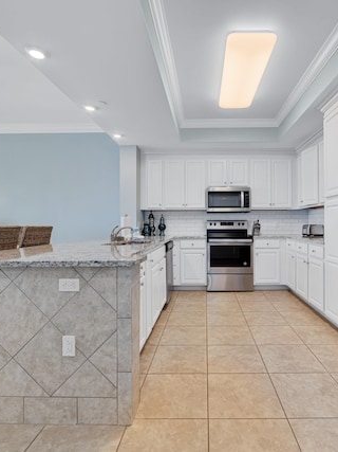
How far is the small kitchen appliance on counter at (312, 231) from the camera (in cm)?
474.0
